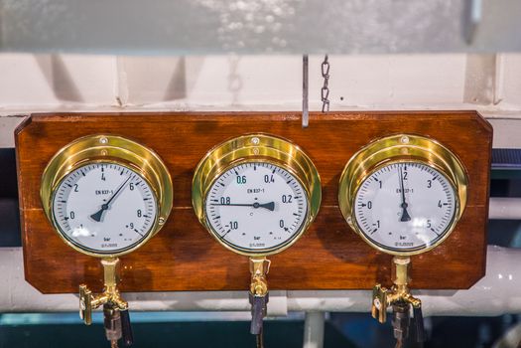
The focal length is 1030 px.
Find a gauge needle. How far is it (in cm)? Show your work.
Pixel: (253, 205)
Opposite edges: (211, 204), (274, 206)
Size in the image = sqrt((274 - 211)**2 + (206 - 204)**2) = 63 px
True size ~ 6.2 cm
Depth = focal length * true size / size in the image = 1030 * 6.2 / 63 = 101.4 cm
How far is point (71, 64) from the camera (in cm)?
110.7
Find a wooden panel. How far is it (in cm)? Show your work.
Pixel: (210, 259)
Opposite edges: (20, 203), (484, 203)
Size in the image = 484 - 20 = 464 px
True size ~ 47.3 cm
Depth = focal length * true size / size in the image = 1030 * 47.3 / 464 = 105.0 cm
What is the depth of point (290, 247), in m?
1.048
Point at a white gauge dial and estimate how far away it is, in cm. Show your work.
Pixel: (104, 208)
Opposite edges: (52, 204), (156, 212)
Size in the image = sqrt((156 - 52)**2 + (212 - 204)**2) = 104 px
True size ~ 10.3 cm
Depth = focal length * true size / size in the image = 1030 * 10.3 / 104 = 102.0 cm
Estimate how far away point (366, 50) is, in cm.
67.0
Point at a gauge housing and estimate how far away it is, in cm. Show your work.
Pixel: (108, 156)
Opposite edges: (44, 171), (172, 185)
Size in the image = sqrt((172 - 44)**2 + (185 - 171)**2) = 129 px
True size ~ 12.6 cm
Depth = focal length * true size / size in the image = 1030 * 12.6 / 129 = 100.6 cm
